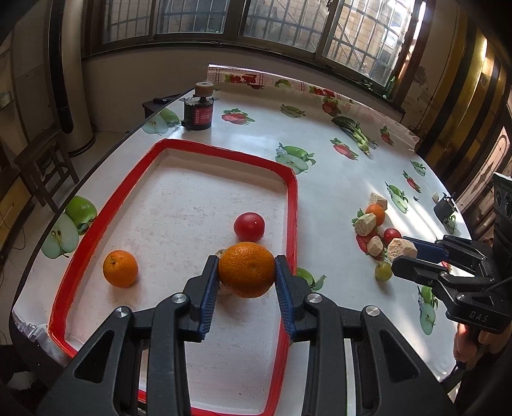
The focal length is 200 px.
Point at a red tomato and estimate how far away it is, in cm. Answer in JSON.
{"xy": [249, 226], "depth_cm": 20.0}
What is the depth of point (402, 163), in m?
0.499
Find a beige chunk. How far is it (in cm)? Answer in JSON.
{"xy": [365, 223], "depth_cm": 24.0}
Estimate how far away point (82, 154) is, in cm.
131.9
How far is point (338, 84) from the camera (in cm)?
105.0
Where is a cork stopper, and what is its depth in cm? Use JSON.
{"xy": [203, 88], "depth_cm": 29.8}
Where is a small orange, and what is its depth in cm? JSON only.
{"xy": [246, 266], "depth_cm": 10.5}
